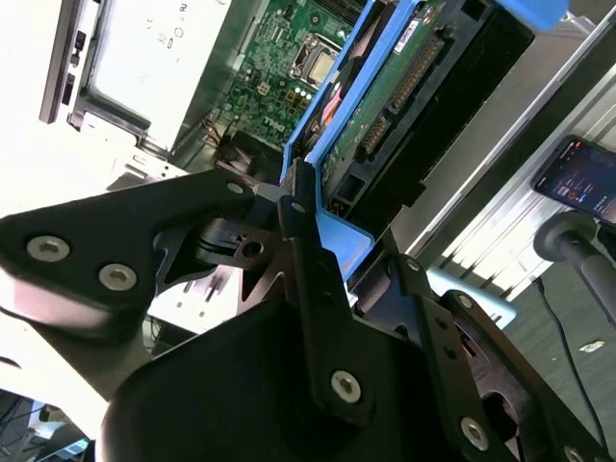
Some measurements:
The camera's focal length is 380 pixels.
Question: Pixel (x=527, y=429) to pixel (x=94, y=251), how far in cm? No need to be exact. Format: JSON
Answer: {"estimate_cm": 10}

Question: I need to know which of pixel (x=268, y=352) and pixel (x=550, y=243) is farther from the camera. Format: JSON
Answer: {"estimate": "pixel (x=550, y=243)"}

Question: How far is pixel (x=476, y=44) away from pixel (x=61, y=390) in cm? No need to be exact. Format: JSON
Answer: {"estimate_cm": 14}

Question: Which is farther out, pixel (x=527, y=429) or pixel (x=476, y=44)? Format: JSON
Answer: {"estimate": "pixel (x=476, y=44)"}

Question: Give the depth of pixel (x=598, y=98) relative to the camera. [cm] No need to be exact. Format: JSON
Answer: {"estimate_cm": 44}

Question: dist pixel (x=598, y=98) to pixel (x=268, y=352) in cm? No need to be exact. Format: JSON
Answer: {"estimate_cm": 54}

